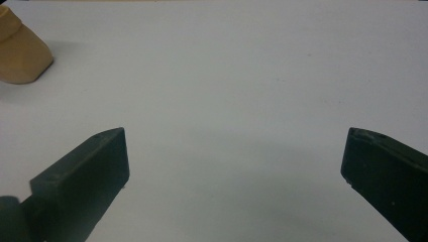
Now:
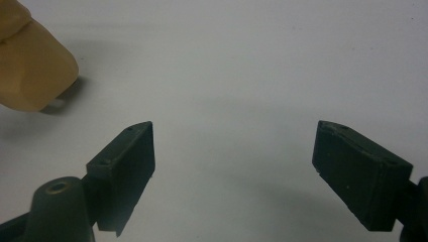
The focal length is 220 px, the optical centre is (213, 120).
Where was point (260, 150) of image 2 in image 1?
[250, 185]
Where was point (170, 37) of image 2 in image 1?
[170, 77]
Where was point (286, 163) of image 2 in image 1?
[271, 197]
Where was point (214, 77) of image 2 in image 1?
[210, 116]
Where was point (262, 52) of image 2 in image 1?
[252, 98]
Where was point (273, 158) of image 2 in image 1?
[260, 193]
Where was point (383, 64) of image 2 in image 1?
[349, 115]
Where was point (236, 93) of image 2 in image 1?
[229, 132]
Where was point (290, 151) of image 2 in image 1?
[275, 187]
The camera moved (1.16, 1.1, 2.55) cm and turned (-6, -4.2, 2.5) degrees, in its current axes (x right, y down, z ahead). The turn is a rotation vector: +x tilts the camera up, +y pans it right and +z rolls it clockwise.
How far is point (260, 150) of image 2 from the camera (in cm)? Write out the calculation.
Same point in image 1: (250, 185)
Lens distortion: small
With the camera's turn undone = (250, 185) rotated by (6, 4.2, -2.5) degrees = (268, 159)
Parallax in y = 159 − 150 = 9 px, too small to triangulate
Depth ≈ 14.8 cm
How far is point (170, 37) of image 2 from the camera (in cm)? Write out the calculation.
Same point in image 1: (170, 77)
Lens distortion: small
With the camera's turn undone = (170, 77) rotated by (6, 4.2, -2.5) degrees = (183, 55)
Parallax in y = 55 − 37 = 18 px
Pixels from centre = 55 − 120 = -65 px
Depth = (focal length × move down − pixels from centre × move ahead) ÷ parallax = (220 × 1.1 − (-65) × 2.55) ÷ 18 = (242 − (-165.75)) ÷ 18 = 407.75 ÷ 18 = 22.7 cm
